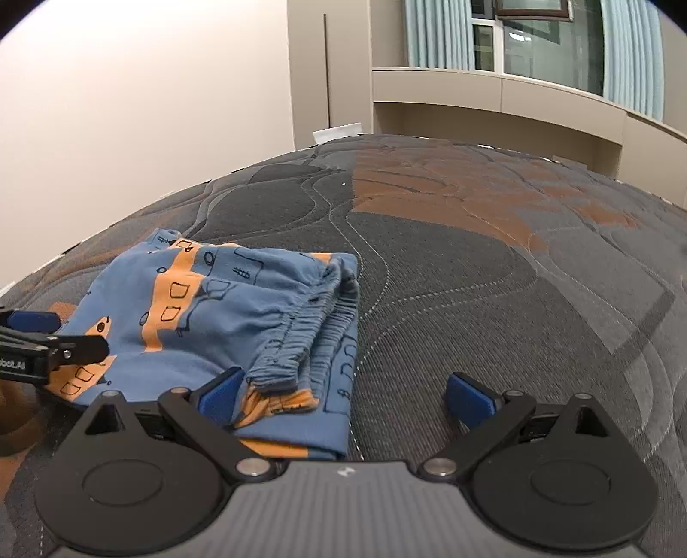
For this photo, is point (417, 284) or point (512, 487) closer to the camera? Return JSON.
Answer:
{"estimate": "point (512, 487)"}
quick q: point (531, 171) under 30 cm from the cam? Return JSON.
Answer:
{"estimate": false}
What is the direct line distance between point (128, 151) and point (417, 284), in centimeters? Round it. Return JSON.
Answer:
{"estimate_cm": 139}
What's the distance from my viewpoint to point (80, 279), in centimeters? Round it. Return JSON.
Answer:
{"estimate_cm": 28}
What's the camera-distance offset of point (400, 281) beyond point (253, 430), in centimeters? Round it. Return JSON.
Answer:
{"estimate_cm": 15}
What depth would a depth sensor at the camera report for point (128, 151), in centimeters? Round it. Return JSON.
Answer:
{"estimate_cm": 101}
